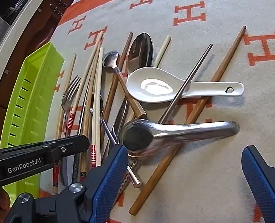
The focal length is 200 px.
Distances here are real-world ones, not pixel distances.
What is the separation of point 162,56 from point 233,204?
0.608 feet

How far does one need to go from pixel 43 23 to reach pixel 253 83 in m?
0.67

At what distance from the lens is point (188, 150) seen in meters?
0.18

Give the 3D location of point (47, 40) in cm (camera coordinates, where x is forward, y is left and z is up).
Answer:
(60.1, 32.6, 23.7)

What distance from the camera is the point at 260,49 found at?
170 millimetres

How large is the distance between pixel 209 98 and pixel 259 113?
0.05 meters

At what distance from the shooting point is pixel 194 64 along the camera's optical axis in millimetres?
207

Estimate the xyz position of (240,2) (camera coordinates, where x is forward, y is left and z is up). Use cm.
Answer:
(20.4, -13.1, 14.7)

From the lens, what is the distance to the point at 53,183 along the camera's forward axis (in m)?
0.26

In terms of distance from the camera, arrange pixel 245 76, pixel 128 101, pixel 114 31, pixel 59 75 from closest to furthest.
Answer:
pixel 245 76, pixel 128 101, pixel 114 31, pixel 59 75

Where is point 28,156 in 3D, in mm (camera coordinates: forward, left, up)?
(139, 90, -37)

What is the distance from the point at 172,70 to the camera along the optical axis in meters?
0.22

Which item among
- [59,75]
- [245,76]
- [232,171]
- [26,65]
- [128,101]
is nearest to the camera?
[232,171]

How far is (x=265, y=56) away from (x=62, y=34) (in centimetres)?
43.5

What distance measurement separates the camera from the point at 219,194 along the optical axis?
0.15 metres

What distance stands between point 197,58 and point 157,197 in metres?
0.15

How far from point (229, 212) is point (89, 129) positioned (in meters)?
0.19

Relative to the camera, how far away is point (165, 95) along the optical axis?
0.20 metres

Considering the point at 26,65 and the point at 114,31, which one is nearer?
the point at 114,31

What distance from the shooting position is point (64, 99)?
1.001 ft

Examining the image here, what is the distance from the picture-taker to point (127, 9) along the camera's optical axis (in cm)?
32.5

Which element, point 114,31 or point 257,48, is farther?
point 114,31

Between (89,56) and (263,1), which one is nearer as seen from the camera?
(263,1)
